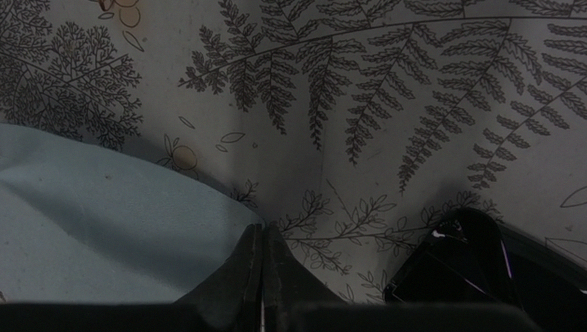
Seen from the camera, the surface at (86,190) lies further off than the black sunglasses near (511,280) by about 4 centimeters.
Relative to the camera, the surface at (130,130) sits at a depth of 15 centimeters.
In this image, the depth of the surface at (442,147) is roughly 13 centimeters.
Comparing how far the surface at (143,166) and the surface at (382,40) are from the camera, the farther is the surface at (143,166).
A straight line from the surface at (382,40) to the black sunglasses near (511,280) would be 8 centimeters long.
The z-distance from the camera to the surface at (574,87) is 11 centimeters.
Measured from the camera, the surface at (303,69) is 13 centimeters away.
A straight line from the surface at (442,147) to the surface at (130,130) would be 11 centimeters long.
